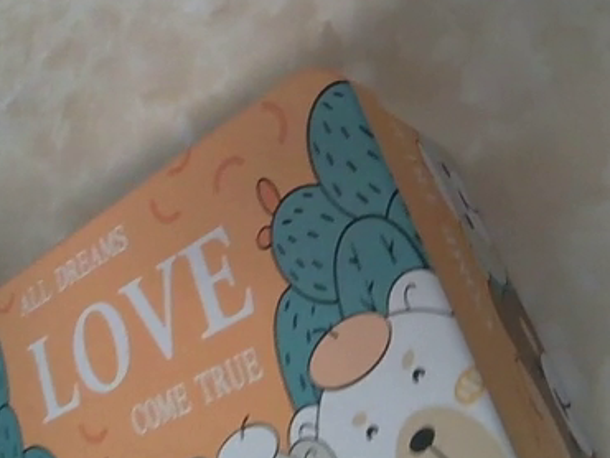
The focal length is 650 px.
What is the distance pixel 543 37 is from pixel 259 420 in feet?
0.469

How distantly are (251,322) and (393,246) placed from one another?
0.041m

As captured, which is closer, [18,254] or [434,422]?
[434,422]

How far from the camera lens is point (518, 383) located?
15.1cm

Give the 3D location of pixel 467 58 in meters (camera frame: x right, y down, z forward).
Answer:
(0.053, -0.056, 0.213)

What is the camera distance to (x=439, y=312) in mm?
133

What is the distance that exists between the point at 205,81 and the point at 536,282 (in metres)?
0.157

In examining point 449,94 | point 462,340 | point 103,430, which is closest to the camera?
point 462,340

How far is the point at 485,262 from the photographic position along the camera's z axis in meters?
0.182

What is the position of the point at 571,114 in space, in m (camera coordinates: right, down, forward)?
(0.080, -0.034, 0.194)

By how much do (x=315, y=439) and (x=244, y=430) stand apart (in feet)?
0.064

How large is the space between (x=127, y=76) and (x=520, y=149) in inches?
7.27

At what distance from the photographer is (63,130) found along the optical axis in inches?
12.61

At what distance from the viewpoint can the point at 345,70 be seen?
9.34 inches

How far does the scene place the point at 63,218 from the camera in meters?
0.313

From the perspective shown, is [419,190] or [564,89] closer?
[419,190]

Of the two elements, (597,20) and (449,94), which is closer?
(597,20)

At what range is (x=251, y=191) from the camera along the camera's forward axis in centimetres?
16.2

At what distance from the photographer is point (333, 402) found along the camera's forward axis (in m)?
0.143

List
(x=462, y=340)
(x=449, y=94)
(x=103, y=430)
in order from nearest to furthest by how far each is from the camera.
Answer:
(x=462, y=340)
(x=103, y=430)
(x=449, y=94)

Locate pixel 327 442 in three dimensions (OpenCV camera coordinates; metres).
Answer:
(0.005, 0.047, 0.143)

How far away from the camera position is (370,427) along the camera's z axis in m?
0.138
